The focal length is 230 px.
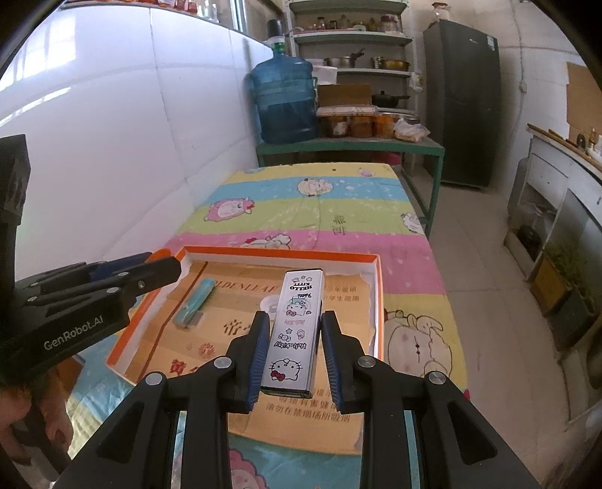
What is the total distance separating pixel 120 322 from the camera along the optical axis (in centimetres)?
7.7

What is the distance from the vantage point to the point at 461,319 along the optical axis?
74.5 cm

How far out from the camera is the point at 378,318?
0.23m

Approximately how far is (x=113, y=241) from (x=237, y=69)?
31.15 inches

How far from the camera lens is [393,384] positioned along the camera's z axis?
66 millimetres

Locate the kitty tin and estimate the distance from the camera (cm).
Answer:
(295, 327), 11.6 cm

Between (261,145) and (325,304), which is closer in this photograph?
(325,304)

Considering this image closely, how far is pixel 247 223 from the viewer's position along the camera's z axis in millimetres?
442

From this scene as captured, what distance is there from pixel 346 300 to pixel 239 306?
132 millimetres

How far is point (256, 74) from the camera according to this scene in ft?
2.40

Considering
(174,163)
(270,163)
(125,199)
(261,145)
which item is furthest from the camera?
(270,163)

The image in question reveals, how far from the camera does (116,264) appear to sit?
0.14 m

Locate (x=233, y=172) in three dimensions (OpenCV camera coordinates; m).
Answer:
(-0.219, -0.295, 0.742)

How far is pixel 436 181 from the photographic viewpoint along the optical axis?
0.86 m

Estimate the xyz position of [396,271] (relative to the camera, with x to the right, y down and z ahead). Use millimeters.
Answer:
(139, 19, 304)

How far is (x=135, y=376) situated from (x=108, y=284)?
20.9 cm

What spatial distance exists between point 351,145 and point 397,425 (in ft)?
3.15

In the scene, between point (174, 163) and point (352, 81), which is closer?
point (174, 163)
